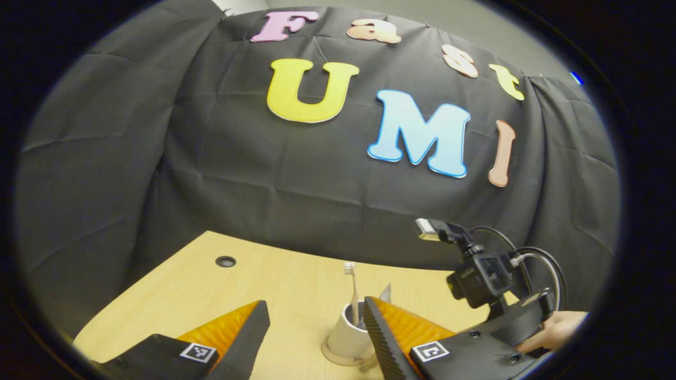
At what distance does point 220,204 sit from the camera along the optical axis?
709 millimetres

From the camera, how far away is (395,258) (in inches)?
29.73

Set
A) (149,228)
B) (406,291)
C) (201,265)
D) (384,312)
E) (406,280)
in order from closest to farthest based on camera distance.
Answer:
(384,312), (201,265), (406,291), (406,280), (149,228)

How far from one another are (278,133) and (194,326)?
0.733 metres

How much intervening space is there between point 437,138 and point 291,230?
2.320 feet

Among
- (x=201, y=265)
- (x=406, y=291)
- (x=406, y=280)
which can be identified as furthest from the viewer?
(x=406, y=280)

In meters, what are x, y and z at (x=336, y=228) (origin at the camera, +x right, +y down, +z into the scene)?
(-0.005, 0.162, 0.742)

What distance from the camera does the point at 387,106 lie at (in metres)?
0.730

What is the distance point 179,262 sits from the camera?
37.0 centimetres

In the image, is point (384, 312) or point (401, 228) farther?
point (401, 228)

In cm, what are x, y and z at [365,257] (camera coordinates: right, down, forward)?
(11.4, 29.6, 74.9)

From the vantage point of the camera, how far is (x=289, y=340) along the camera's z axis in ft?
0.862

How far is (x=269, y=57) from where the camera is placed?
705 mm

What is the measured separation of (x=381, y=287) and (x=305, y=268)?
0.777 feet

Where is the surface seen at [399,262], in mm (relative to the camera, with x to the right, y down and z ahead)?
(258, 330, 757)

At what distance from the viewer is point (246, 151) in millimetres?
714

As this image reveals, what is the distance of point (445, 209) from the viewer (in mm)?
747

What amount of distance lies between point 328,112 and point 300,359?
2.765 ft

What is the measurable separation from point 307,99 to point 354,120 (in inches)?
8.37

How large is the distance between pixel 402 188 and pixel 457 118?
0.432 m

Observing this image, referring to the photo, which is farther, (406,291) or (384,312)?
(406,291)

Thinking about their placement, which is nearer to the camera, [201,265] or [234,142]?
[201,265]

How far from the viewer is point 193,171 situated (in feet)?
2.276
